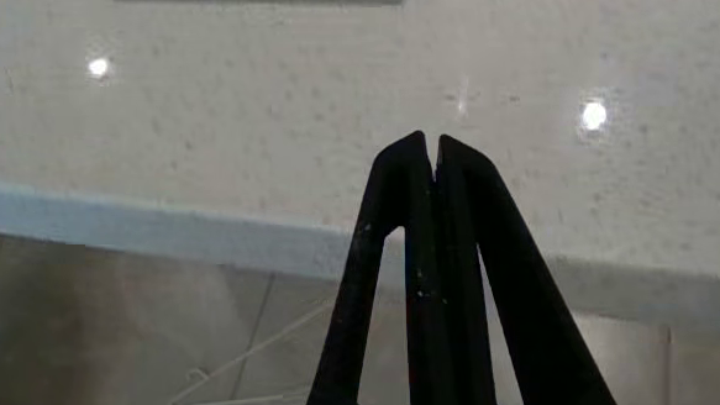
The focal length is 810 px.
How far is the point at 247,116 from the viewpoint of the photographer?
33.5 cm

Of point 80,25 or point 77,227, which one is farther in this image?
point 80,25

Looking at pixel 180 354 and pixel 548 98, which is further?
pixel 180 354

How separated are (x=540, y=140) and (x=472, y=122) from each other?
2.8 centimetres

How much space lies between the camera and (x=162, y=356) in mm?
1228

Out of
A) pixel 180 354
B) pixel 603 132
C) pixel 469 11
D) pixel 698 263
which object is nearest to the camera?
pixel 698 263

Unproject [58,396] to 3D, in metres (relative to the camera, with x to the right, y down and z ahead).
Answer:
(-0.460, 0.296, 1.221)

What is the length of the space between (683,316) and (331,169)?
0.462ft

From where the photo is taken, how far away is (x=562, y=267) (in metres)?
0.283

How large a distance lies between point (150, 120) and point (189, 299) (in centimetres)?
97.1

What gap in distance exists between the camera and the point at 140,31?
368 mm

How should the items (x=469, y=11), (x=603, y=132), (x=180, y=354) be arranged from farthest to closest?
(x=180, y=354) → (x=469, y=11) → (x=603, y=132)

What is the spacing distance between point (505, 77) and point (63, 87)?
19.1 cm

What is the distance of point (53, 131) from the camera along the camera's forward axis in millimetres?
338

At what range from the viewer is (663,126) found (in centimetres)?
30.9

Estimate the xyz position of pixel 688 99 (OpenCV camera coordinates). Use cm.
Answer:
(12.9, -4.1, 31.5)

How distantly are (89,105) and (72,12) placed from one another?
0.199 feet

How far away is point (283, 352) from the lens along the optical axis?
1198mm

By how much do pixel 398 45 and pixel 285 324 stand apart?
3.015 ft

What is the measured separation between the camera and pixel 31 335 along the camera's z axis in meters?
1.287

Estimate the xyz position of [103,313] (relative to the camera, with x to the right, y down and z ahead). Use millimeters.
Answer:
(-412, 177, 1285)

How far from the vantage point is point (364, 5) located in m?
0.366
